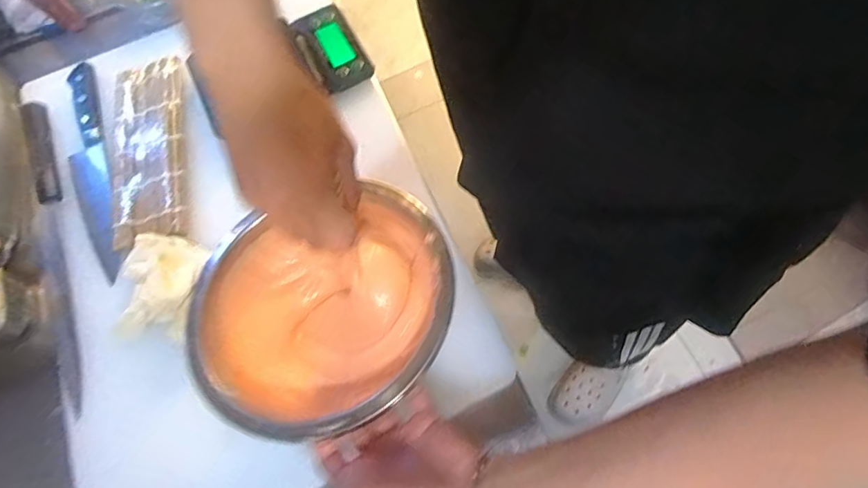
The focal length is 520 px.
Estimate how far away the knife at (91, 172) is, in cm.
62.0
